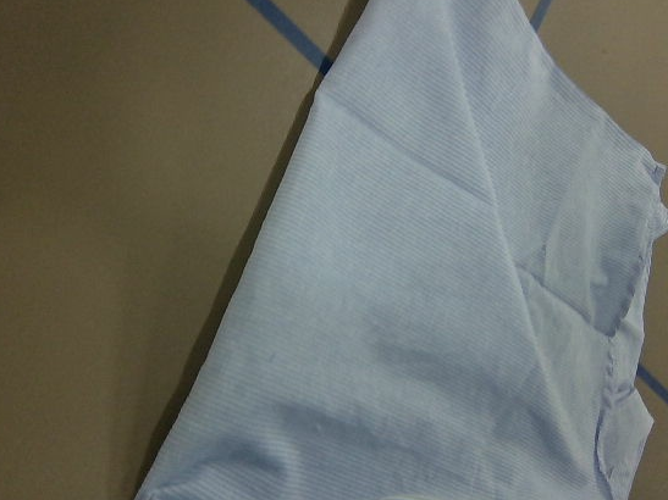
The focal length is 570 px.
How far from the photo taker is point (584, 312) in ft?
1.412

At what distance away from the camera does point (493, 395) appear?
1.218ft

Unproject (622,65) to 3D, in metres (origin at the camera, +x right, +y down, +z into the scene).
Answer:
(0.235, -0.151, 0.462)

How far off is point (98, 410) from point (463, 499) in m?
0.232

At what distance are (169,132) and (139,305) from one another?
0.081 meters

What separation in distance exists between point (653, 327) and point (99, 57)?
18.75 inches

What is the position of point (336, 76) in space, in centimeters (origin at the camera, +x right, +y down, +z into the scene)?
(0.1, -9.4, 30.6)

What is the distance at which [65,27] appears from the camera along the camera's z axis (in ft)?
0.787

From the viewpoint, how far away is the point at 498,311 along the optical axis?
1.216 ft

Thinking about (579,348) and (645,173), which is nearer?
(579,348)

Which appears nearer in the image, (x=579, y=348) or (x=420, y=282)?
(x=420, y=282)

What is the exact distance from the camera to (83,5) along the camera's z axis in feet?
0.799

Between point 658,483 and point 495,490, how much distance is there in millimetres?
228

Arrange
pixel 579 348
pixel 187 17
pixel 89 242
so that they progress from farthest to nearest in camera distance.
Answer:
pixel 579 348 > pixel 187 17 > pixel 89 242

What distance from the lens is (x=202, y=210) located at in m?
0.273

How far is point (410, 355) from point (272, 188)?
0.412 feet

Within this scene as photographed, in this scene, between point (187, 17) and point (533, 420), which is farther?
point (533, 420)

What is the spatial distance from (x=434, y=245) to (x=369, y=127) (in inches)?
3.15

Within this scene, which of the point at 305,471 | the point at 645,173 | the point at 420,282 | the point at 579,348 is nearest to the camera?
the point at 305,471

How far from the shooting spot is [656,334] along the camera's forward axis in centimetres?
49.5

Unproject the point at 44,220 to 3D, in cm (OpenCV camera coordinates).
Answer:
(-12.0, -1.2, 23.7)

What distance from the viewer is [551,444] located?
0.398 meters

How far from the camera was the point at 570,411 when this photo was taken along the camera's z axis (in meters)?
0.417
